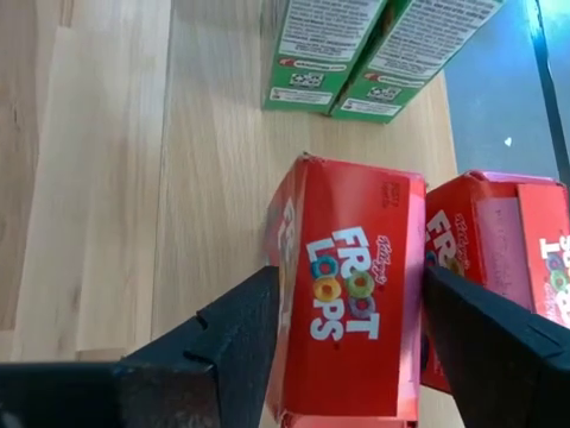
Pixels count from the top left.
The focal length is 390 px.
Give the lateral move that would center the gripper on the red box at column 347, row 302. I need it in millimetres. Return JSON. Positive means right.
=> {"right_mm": -4}
